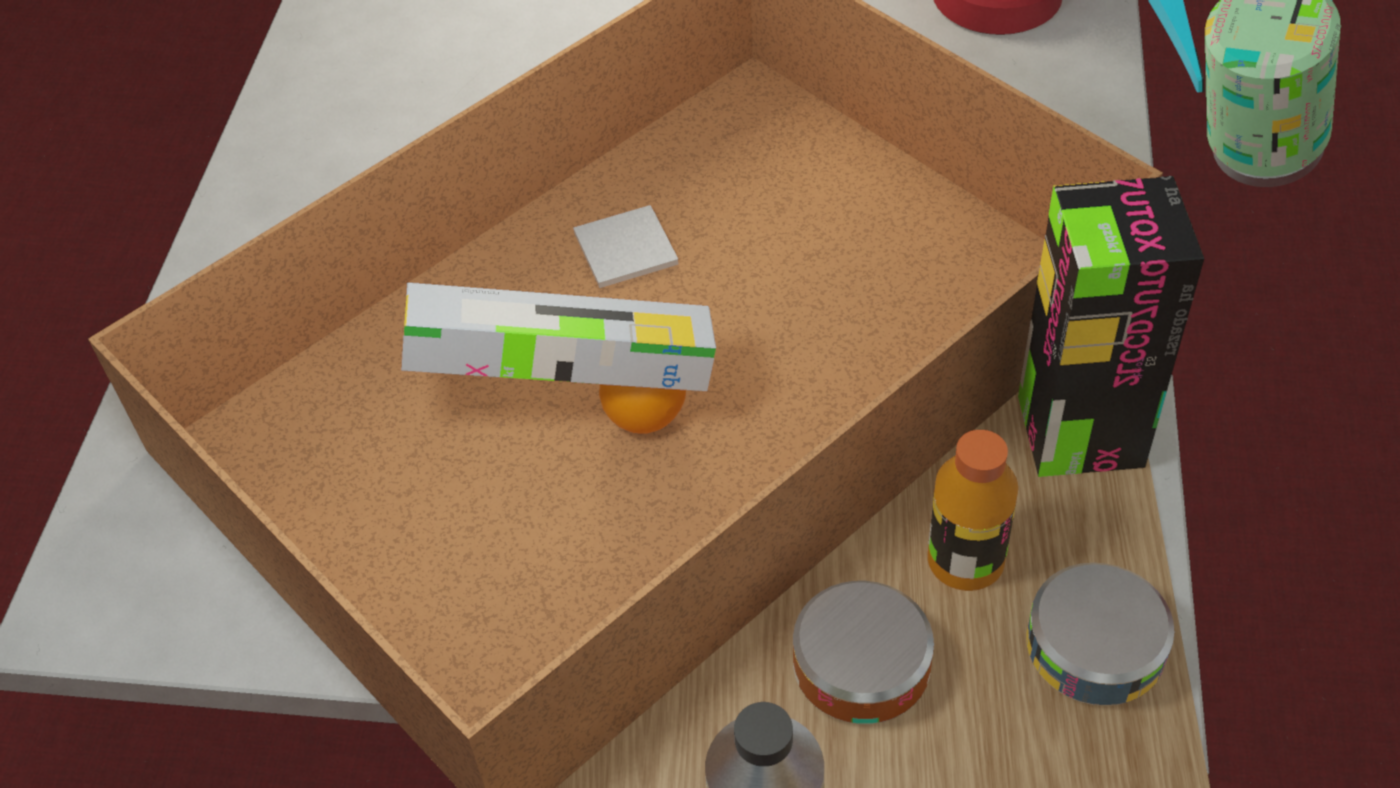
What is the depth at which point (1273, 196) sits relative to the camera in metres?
2.110

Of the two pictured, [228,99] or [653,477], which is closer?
[653,477]

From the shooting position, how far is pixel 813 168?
1274 millimetres

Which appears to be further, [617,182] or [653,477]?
[617,182]

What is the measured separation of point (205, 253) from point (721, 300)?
0.410 metres

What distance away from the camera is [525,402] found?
1134 millimetres

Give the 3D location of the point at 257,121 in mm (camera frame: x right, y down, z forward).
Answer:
(-374, -230, 1349)

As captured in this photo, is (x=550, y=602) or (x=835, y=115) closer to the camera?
(x=550, y=602)

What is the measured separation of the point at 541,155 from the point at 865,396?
1.071ft

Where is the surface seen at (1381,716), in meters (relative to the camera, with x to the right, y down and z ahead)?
(0.696, 0.329, 1.630)

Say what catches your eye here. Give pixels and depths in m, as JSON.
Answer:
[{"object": "can", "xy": [1099, 633], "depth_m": 0.958}]

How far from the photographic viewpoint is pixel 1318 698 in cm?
164.6

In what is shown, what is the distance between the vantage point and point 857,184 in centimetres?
126.0

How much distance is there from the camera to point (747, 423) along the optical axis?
111.3 centimetres

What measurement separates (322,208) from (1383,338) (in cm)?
138.1

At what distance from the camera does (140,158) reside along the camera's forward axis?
2.264m

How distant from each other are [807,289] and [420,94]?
0.402m

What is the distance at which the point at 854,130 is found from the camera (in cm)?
130.0
